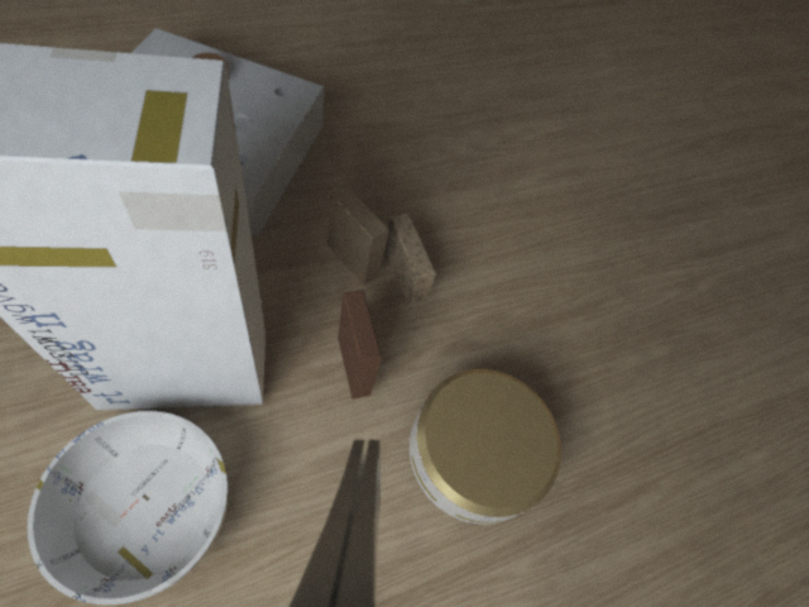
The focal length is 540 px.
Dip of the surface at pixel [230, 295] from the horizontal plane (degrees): 90 deg
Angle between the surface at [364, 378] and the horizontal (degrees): 90 deg
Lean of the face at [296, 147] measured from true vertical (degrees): 0 deg
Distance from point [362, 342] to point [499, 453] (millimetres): 99 mm
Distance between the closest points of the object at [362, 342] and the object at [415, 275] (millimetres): 45 mm
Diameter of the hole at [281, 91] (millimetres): 10 mm
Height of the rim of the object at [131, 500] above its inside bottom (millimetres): 26 mm
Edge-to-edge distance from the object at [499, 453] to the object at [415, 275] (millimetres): 67 mm
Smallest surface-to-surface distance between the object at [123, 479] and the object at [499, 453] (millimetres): 101 mm
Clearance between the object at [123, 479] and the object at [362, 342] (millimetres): 82 mm
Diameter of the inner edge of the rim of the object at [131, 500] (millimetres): 84 mm
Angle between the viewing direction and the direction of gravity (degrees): 31 deg
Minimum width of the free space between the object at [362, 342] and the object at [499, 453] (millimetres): 31 mm
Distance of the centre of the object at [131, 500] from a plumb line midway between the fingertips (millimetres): 101 mm
